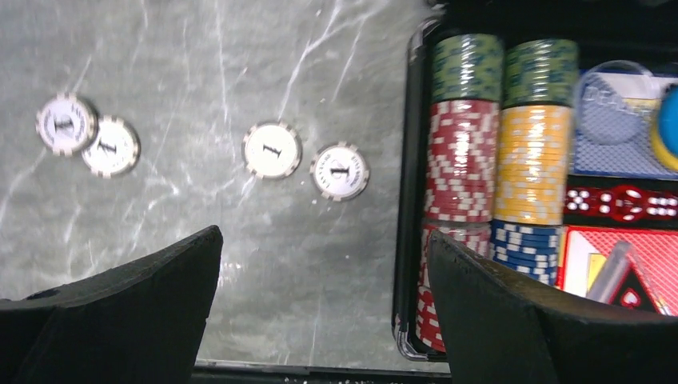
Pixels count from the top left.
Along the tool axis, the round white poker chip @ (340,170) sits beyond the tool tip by 7.9 cm.
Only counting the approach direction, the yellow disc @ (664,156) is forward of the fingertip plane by 7.2 cm.
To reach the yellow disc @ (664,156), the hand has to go right.
